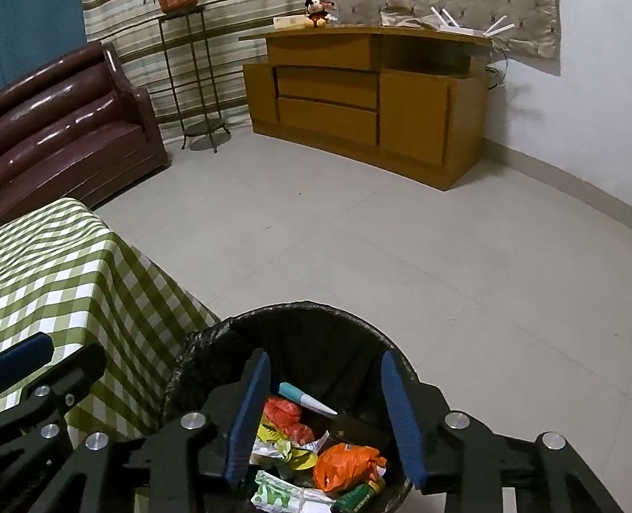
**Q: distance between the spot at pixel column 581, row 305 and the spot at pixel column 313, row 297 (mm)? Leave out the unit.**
879

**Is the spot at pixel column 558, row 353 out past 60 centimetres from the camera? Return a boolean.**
true

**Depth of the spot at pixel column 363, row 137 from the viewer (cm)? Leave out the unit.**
147.0

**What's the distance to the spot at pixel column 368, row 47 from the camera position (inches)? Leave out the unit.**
44.5

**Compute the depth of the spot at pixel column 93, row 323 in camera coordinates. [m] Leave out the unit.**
0.184

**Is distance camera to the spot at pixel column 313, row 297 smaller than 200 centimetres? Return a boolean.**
true

